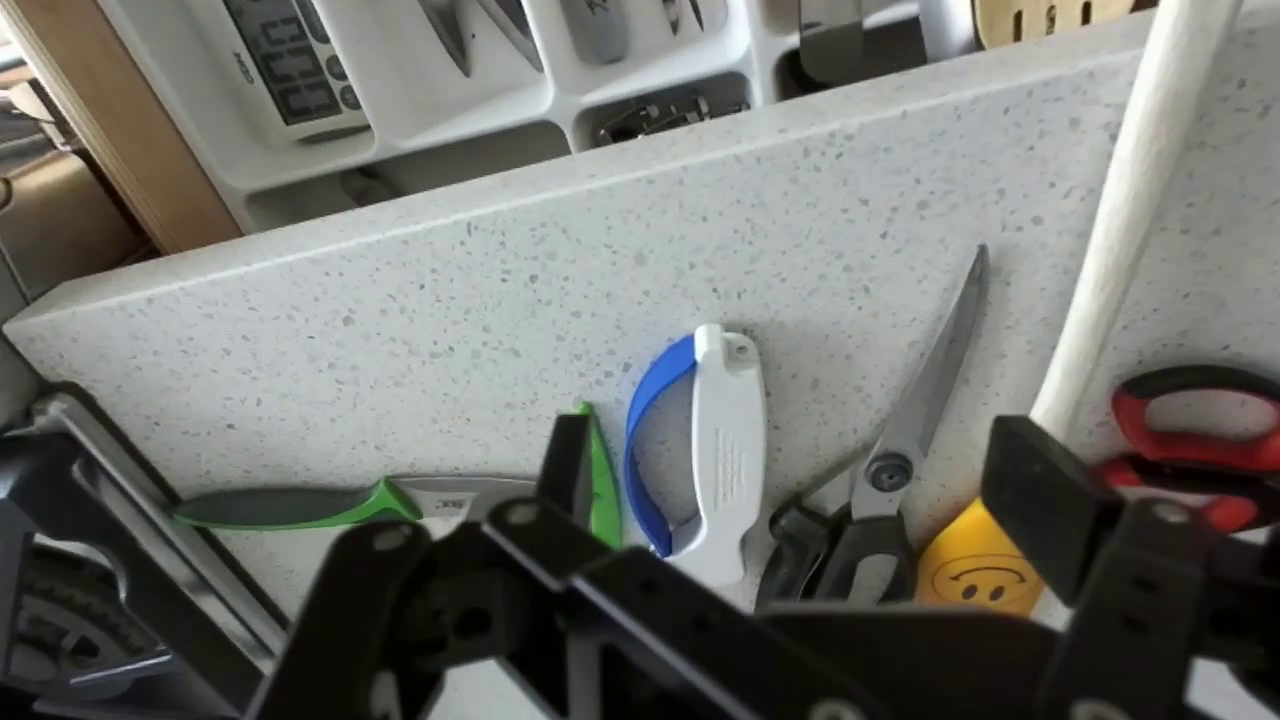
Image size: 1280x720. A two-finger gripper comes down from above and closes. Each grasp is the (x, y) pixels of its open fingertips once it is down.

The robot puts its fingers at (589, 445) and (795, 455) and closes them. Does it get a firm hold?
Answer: Yes

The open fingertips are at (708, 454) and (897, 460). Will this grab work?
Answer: No

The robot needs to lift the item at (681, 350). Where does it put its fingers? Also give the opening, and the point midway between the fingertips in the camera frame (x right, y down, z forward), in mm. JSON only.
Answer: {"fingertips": [[599, 465], [782, 473]], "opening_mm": 80, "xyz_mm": [20, 47, 322]}

